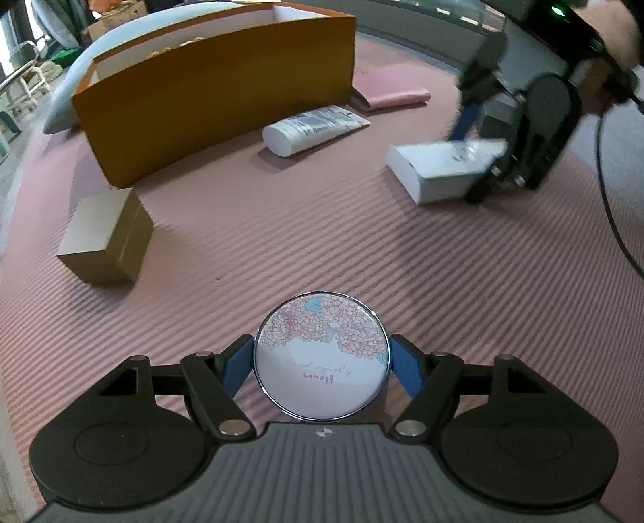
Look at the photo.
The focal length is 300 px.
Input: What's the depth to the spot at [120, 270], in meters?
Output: Around 0.168 m.
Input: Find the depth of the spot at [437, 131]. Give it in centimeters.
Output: Maybe 29.7 cm.
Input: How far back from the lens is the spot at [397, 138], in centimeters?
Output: I'd say 28.2 cm.
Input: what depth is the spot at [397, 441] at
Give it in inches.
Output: It's about 2.3 in away.
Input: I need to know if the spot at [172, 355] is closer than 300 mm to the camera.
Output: Yes
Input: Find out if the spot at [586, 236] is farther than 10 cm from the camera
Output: Yes
